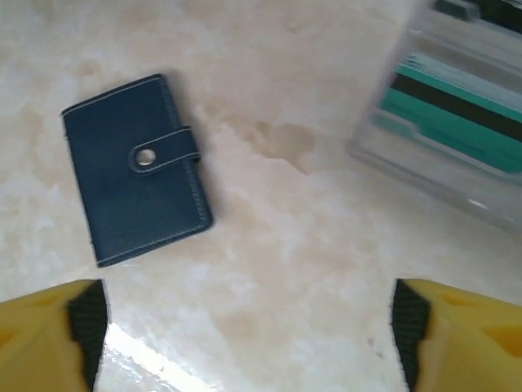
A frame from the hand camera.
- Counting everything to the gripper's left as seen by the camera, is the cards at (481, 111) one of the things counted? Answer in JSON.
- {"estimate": "no"}
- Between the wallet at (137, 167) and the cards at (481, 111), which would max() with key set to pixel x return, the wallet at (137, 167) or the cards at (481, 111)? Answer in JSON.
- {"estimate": "the cards"}
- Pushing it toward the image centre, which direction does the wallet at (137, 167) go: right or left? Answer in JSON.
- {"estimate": "right"}
